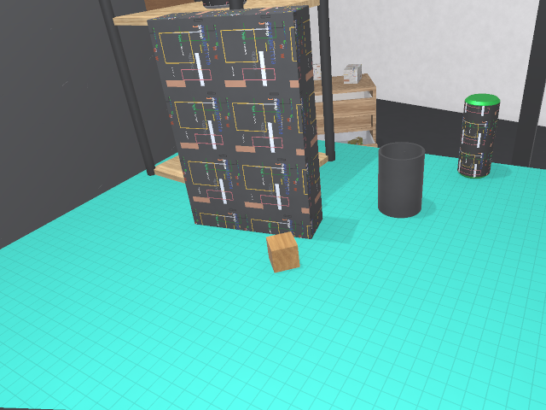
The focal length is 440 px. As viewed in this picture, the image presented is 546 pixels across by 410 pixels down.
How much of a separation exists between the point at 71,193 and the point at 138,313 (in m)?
0.568

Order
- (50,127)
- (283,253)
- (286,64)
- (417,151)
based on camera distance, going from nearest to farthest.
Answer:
1. (286,64)
2. (283,253)
3. (417,151)
4. (50,127)

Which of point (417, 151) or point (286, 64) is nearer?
point (286, 64)

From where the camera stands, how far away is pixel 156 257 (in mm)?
643

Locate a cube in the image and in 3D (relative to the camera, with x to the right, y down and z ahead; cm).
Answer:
(282, 252), at (1.3, 6.1, 56.7)

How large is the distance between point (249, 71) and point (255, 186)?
0.162 meters

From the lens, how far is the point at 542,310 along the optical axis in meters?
0.469

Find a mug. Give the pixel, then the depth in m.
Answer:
[400,178], 0.627 m

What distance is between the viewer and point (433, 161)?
81.5 cm

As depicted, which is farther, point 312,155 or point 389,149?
point 389,149

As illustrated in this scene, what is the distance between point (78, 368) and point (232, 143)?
1.070ft

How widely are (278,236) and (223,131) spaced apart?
0.161 meters

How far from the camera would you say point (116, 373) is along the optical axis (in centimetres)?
46.6

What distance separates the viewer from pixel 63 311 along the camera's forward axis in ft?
1.847

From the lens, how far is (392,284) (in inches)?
20.98

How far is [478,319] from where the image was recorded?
1.540ft

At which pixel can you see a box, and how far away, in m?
[243,115], 0.577 m

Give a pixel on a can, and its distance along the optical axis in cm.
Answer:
(478, 135), 69.7 cm

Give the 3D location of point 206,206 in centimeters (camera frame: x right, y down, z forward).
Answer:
(-10.3, 0.2, 68.2)

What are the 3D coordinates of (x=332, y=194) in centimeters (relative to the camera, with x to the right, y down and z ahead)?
(10.1, -1.8, 74.7)

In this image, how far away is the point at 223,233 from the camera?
2.224 ft
